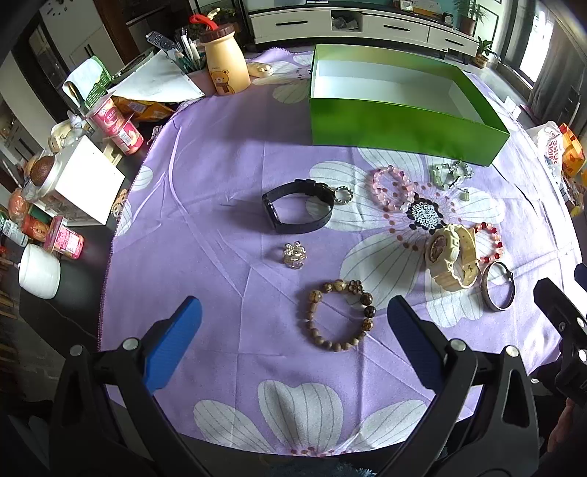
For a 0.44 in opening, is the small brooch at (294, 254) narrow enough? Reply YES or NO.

NO.

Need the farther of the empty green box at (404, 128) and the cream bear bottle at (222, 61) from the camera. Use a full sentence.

Looking at the empty green box at (404, 128) and the cream bear bottle at (222, 61), the one further back is the cream bear bottle.

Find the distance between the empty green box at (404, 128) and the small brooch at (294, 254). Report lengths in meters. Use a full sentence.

distance from the empty green box at (404, 128) to the small brooch at (294, 254) is roughly 0.194 m

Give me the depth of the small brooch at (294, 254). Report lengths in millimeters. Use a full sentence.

The small brooch at (294, 254) appears at a camera distance of 207 mm.

